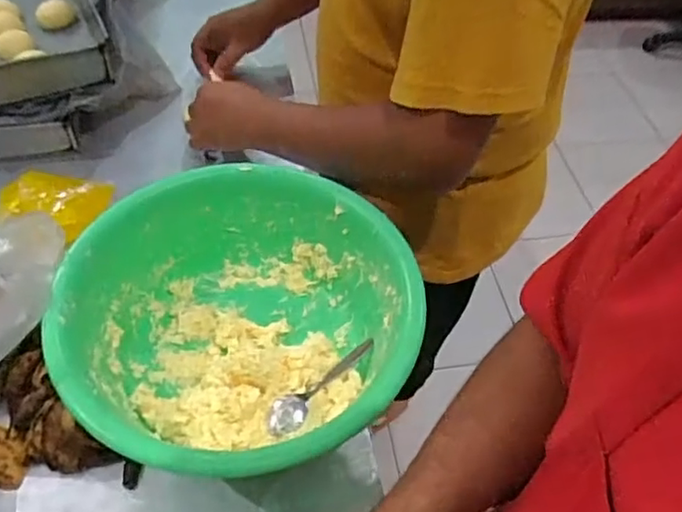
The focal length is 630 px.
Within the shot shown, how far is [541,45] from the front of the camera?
52.1 centimetres

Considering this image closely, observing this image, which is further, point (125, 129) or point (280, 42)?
point (280, 42)

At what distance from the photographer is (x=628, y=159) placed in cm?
220.8

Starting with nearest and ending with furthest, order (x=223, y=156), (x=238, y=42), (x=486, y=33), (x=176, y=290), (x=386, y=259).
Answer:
(x=486, y=33) < (x=386, y=259) < (x=176, y=290) < (x=223, y=156) < (x=238, y=42)

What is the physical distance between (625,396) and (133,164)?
0.684 meters

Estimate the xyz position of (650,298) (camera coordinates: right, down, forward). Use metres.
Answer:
(0.142, 0.020, 0.289)

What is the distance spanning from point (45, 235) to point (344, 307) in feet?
0.954

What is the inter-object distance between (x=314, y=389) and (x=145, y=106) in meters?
0.480

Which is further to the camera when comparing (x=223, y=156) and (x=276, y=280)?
(x=223, y=156)

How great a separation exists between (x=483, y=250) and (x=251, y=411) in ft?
1.347

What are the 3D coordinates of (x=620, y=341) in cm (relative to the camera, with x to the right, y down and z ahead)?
(13.3, 4.1, 29.9)

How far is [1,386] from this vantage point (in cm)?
56.6

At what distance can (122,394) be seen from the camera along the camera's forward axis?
553 millimetres

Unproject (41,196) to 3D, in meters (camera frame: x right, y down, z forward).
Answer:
(-0.326, -0.064, 0.682)

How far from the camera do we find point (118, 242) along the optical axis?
1.954 feet

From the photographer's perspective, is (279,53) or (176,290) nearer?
(176,290)

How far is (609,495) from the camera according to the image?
0.281 metres

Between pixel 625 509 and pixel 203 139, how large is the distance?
2.094 ft

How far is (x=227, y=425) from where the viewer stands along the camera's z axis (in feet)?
1.757

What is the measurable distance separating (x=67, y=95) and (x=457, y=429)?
2.010ft

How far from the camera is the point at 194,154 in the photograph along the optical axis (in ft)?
2.613

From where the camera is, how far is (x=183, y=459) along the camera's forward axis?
17.56 inches

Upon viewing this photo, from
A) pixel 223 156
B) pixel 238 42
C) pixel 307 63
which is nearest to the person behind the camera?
pixel 223 156
